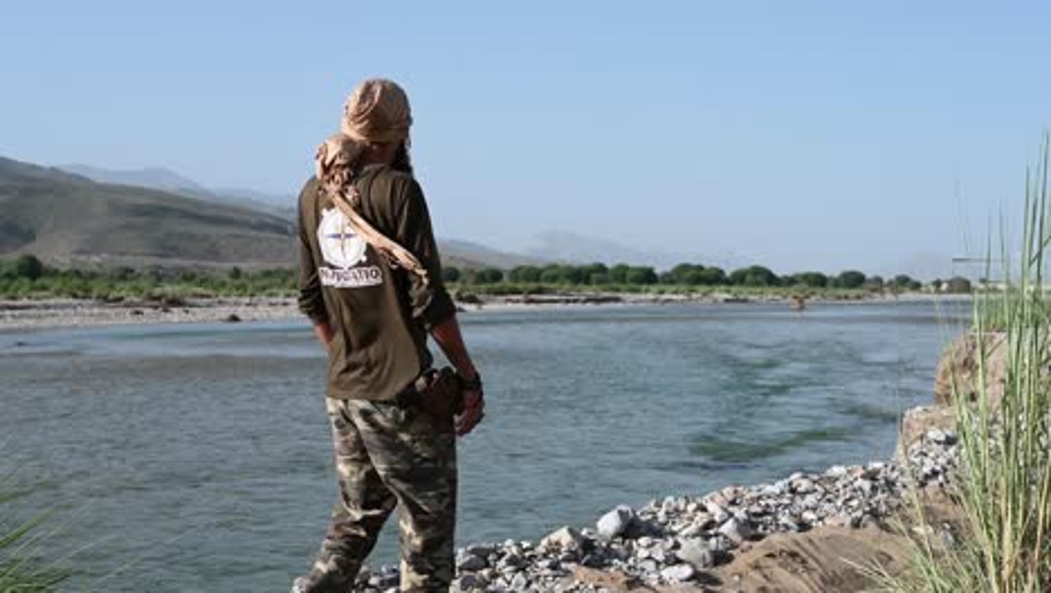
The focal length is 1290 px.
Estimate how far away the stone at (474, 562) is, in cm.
663.7
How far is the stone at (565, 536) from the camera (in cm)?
693.6
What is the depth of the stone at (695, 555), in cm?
646.1
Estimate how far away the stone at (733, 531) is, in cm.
712.1
